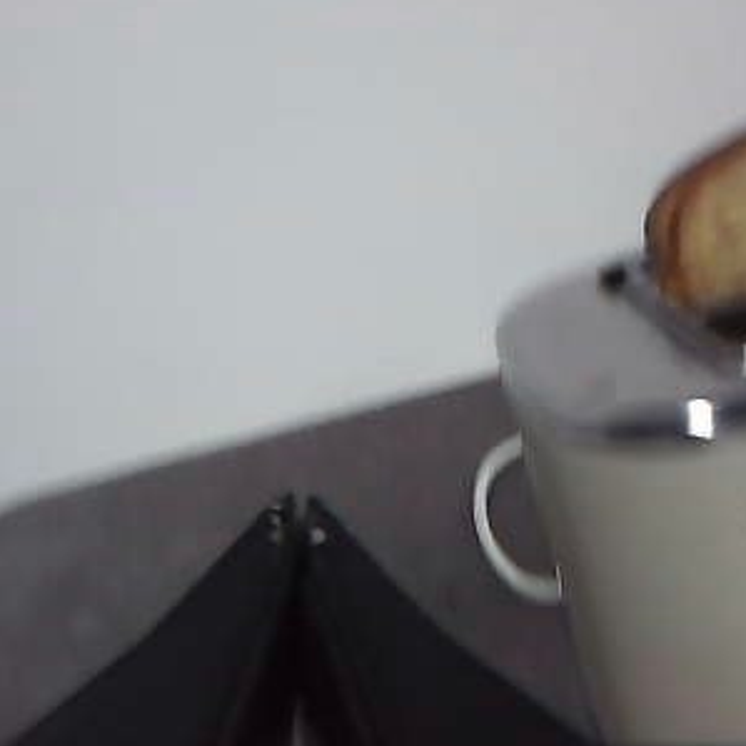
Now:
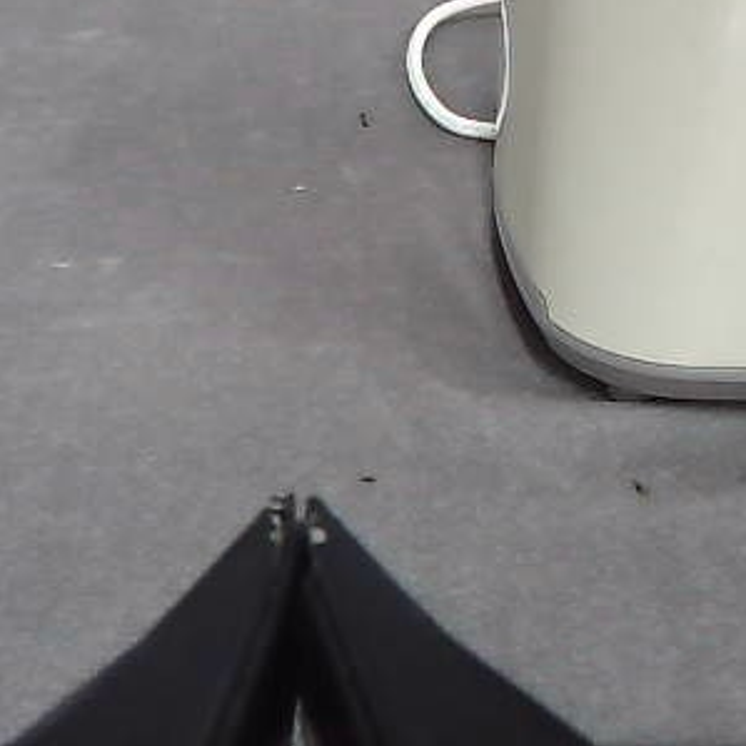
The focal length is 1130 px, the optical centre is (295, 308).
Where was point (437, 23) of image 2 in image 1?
[495, 473]
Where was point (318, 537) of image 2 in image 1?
on the gripper
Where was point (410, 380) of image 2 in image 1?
out of view
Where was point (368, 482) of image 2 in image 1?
out of view
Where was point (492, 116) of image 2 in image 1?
[566, 573]
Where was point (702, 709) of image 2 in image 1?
out of view
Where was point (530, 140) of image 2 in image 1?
[602, 677]
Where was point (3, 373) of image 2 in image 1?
out of view
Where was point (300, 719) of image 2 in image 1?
on the gripper
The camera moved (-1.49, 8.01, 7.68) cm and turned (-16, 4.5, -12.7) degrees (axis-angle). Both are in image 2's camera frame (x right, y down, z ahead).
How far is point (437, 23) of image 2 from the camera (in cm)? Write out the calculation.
Match in image 1: (495, 473)
Lens distortion: small
With the camera's turn undone = (495, 473) rotated by (16, -4.5, 12.7) degrees = (398, 187)
Disparity in y = 187 - 23 = 164 px
Pixels from centre = 187 - 308 = -121 px
Depth = (focal length * move down - pixels from centre * move ahead) / disparity = (1130 * 8.01 - (-121) * 7.68) / 164 = (9051.3 - (-929.28)) / 164 = 9980.58 / 164 = 60.9 cm
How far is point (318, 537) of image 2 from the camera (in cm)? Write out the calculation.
Match in image 1: it moves with the camera, so can't triangulate
Depth: about 11.9 cm
